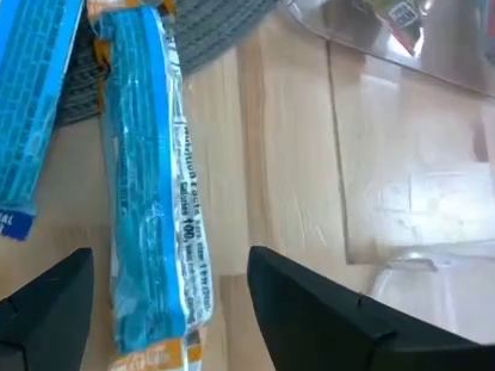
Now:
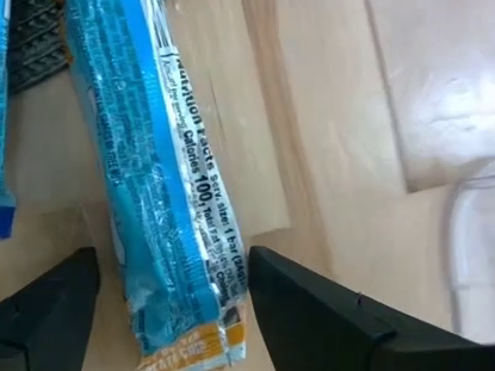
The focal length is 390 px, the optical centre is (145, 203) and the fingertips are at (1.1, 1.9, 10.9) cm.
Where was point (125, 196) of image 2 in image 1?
[129, 223]
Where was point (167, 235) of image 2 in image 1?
[155, 259]
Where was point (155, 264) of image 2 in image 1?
[142, 280]
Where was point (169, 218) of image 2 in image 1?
[159, 247]
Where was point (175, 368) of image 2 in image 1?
out of view
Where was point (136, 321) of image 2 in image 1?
[118, 325]
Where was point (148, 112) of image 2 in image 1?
[157, 163]
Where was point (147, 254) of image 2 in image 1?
[137, 271]
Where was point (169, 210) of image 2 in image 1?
[160, 240]
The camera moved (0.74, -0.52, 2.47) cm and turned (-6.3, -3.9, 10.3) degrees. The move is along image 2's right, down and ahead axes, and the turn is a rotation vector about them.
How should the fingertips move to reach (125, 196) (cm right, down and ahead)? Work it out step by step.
Match in image 1: (129, 223)
Lens distortion: small
Without the rotation = (129, 223) rotated by (6.3, 3.9, -10.3) degrees = (155, 180)
Shift in x = 155 - 125 = 30 px
Pixels from centre = 155 - 145 = 10 px
Depth = (focal length × move right - pixels from centre × move ahead) / shift = (390 × 0.74 - 10 × 2.47) / 30 = (288.6 - 24.7) / 30 = 263.9 / 30 = 8.8 cm
Right of the camera = (x - centre x) × depth / focal length = (125 - 145) × 8.8 / 390 = -0.5 cm
Down from the camera = (y - centre y) × depth / focal length = (196 - 203) × 8.8 / 390 = -0.2 cm
From the fingertips = (right, down, depth) - fingertips = (-0.5, -0.2, 8.8) - (1.1, 1.9, 10.9) = (-1.6, -2.1, -2.1) cm
Would the fingertips close on that exact spot? no
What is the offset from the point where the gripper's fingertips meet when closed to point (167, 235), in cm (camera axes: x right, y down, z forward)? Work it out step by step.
Match in image 1: (155, 259)
Lens distortion: small
Without the rotation = (155, 259) rotated by (6.3, 3.9, -10.3) degrees = (187, 211)
Shift in y = 211 - 235 = -24 px
Pixels from centre = 211 - 203 = 8 px
Depth = (focal length × move down - pixels from centre × move ahead) / shift = (390 × (-0.52) - 8 × 2.47) / (-24) = (-202.8 - 19.76) / (-24) = -222.56 / (-24) = 9.3 cm
Right of the camera = (x - centre x) × depth / focal length = (167 - 145) × 9.3 / 390 = 0.5 cm
Down from the camera = (y - centre y) × depth / focal length = (235 - 203) × 9.3 / 390 = 0.8 cm
From the fingertips = (right, down, depth) - fingertips = (0.5, 0.8, 9.3) - (1.1, 1.9, 10.9) = (-0.6, -1.1, -1.6) cm
Would the fingertips close on that exact spot? maybe
